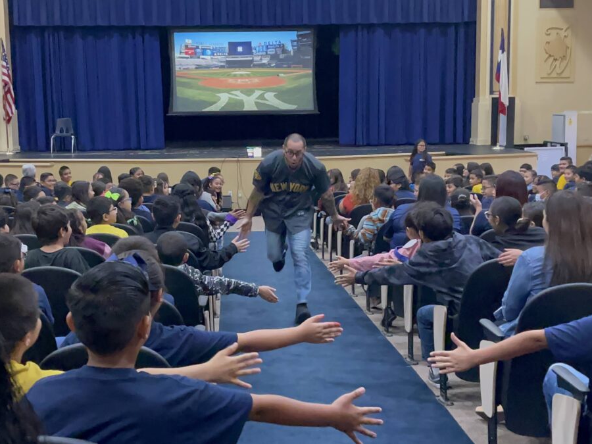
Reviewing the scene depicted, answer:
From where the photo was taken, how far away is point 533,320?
2.97 m

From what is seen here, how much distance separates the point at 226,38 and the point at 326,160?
4.05 m

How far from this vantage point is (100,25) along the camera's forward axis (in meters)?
15.5

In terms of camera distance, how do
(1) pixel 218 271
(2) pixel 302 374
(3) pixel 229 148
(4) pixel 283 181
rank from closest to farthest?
(2) pixel 302 374 < (4) pixel 283 181 < (1) pixel 218 271 < (3) pixel 229 148

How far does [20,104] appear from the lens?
15634 mm

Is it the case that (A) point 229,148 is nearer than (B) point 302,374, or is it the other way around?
(B) point 302,374

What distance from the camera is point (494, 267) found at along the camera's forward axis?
378 centimetres

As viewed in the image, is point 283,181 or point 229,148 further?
point 229,148

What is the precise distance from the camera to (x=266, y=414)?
1.79m

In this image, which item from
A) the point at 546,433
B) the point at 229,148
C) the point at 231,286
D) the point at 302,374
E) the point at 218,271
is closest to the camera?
the point at 546,433

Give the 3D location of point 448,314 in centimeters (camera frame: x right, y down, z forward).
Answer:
(80, 48, 419)

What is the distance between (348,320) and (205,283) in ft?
6.98

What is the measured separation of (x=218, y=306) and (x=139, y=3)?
402 inches

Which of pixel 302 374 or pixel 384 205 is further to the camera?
pixel 384 205

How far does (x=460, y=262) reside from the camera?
412 cm

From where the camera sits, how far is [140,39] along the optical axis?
51.7ft

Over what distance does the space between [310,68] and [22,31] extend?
567 cm

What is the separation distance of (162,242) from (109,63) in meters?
12.4

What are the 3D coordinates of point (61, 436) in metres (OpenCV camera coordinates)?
(-0.46, 0.42, 1.57)

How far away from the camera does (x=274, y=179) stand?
234 inches

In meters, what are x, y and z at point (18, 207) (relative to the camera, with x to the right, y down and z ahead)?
(-1.84, -0.10, 5.27)

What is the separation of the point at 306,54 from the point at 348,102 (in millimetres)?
1308

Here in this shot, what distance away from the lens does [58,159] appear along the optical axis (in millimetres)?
13102
